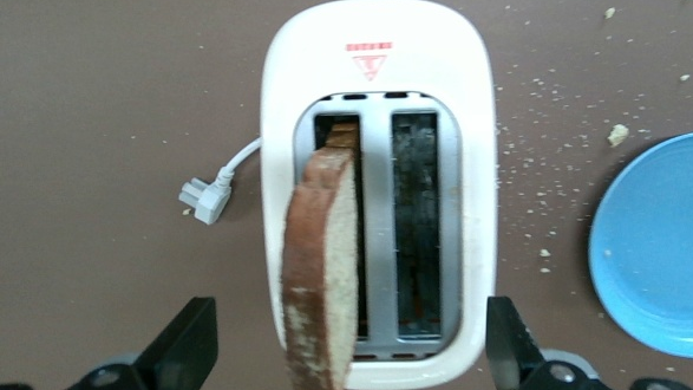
[request] Which side of the blue plate located at (679, 241) do I nudge, left or right, so it ends up farther from the middle of the image?
[reply] Left.
[request] Suppose the blue plate located at (679, 241) and a cup placed at the exact middle of the image trade positions. Which way does the cup travel, right or left?
[reply] Right.
